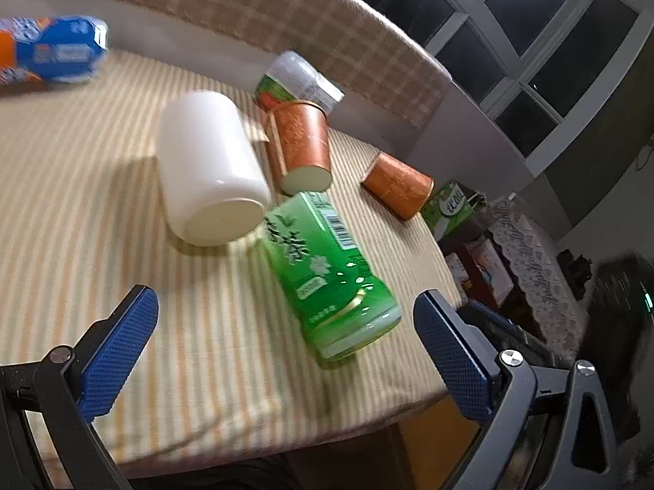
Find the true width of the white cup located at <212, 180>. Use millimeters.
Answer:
The white cup located at <212, 180>: about 66 mm.
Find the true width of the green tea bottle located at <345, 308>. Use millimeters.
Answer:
The green tea bottle located at <345, 308>: about 63 mm.
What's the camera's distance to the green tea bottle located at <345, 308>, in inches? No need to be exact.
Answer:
Approximately 7 in.
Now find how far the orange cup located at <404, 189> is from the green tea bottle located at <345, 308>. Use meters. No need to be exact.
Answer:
The distance is about 0.25 m.
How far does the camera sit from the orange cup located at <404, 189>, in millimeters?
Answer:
The camera is 390 mm from the orange cup located at <404, 189>.
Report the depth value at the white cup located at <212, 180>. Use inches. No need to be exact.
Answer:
Roughly 7 in from the viewpoint.
